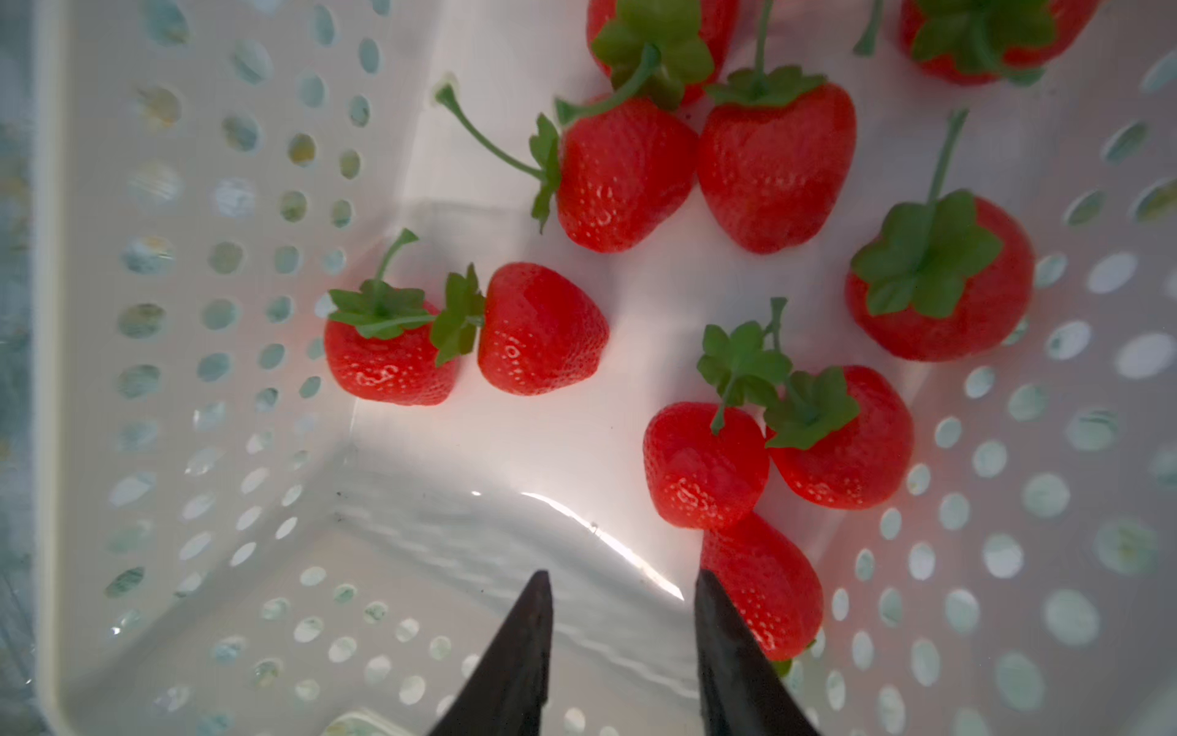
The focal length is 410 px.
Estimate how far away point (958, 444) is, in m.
0.107
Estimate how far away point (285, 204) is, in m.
0.114
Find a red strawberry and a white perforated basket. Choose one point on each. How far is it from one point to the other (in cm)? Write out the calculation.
Red strawberry: pixel (705, 471), depth ≈ 11.5 cm
White perforated basket: pixel (247, 144), depth ≈ 10.1 cm
Difference across the image ≈ 14.0 cm
Depth difference = 11.5 − 10.1 = 1.4 cm
Straight-line distance = √(difference across the image² + depth difference²) = √(14.0² + 1.4²) = 14.1 cm
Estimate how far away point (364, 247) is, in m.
0.144
